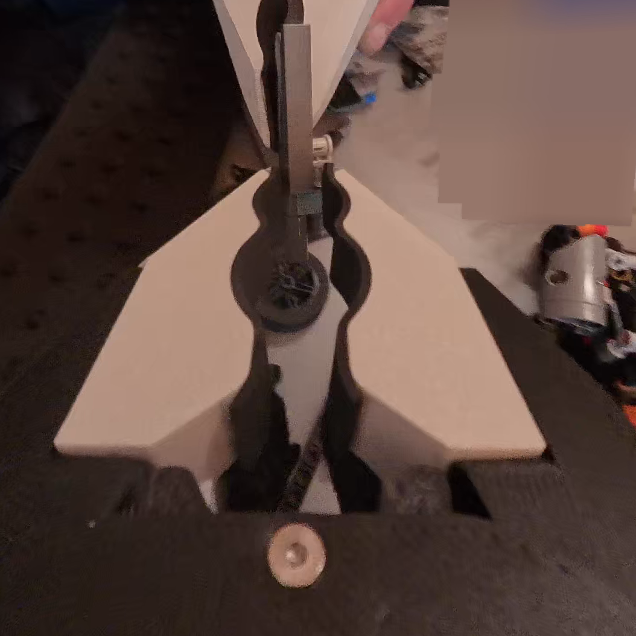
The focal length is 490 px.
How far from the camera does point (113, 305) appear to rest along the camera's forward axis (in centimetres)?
8.5

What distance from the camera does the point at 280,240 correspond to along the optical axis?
0.152 meters

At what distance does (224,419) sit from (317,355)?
17.1cm

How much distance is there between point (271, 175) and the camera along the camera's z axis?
120mm

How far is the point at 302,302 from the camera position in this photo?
23.9 centimetres

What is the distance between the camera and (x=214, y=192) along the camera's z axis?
0.264 metres

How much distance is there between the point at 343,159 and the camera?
287 mm

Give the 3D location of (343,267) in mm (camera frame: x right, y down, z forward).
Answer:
(5, -12, 107)

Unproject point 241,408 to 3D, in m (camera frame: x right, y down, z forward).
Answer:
(-0.011, 0.012, 0.073)

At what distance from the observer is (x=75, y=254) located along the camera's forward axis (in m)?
0.221

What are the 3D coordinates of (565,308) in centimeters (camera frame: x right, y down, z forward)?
(10.7, -0.7, 21.9)

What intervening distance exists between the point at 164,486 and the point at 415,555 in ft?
0.097

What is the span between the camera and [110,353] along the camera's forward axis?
0.077 metres

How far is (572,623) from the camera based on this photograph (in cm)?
5.3
